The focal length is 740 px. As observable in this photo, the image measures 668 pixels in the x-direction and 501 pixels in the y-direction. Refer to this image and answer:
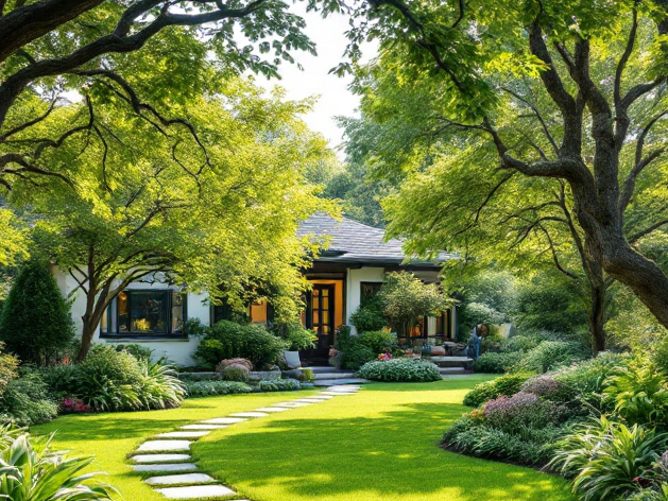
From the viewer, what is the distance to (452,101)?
22.5 feet

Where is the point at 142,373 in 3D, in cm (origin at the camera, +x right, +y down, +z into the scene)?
(-397, 256, 1518)

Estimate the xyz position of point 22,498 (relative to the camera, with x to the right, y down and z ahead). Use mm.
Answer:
(-2015, 1607, 4659)

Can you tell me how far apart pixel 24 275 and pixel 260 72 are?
894cm

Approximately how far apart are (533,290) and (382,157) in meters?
13.4

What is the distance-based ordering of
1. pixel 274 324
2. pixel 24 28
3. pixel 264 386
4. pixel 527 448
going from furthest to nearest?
pixel 274 324
pixel 264 386
pixel 527 448
pixel 24 28

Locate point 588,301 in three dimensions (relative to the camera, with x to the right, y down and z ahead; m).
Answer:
(5.28, 1.09, 15.29)

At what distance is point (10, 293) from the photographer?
15665 millimetres

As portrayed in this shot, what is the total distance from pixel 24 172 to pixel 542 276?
15936 millimetres

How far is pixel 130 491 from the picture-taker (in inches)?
267

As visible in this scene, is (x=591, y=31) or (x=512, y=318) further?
(x=512, y=318)

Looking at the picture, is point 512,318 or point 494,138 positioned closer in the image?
point 494,138

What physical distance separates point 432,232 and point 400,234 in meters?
0.61

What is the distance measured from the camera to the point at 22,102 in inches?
474

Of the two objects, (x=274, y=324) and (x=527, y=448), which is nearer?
(x=527, y=448)

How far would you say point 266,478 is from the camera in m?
7.39

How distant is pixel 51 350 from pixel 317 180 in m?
35.0

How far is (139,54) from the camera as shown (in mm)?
9601

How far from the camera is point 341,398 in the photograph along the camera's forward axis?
1592 cm

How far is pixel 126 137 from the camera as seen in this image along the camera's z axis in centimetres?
1097

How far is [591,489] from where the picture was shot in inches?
249

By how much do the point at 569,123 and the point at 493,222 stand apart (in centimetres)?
365

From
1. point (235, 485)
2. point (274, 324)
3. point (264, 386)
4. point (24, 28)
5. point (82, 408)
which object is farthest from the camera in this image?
point (274, 324)
